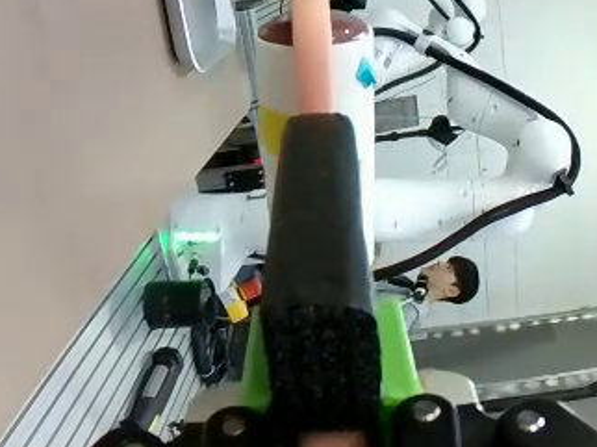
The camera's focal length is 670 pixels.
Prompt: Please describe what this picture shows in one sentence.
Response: A sideways view from a gripper shows a black finger in front of a white cylindrical object, with a white robotic arm, a tabletop and a dark-haired person in the background.

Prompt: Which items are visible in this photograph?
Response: A black gripper finger, a white cylindrical object, a white robotic arm with black cables, a tabletop and a person are visible.

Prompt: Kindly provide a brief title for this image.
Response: Gripper View in a Robotics Workspace

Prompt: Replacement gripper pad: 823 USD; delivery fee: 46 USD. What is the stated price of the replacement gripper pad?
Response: The replacement gripper pad is priced at 823 USD.

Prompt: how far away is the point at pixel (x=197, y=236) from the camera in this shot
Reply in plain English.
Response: The camera is separated from the point at pixel (x=197, y=236) by 115.7 centimetres.

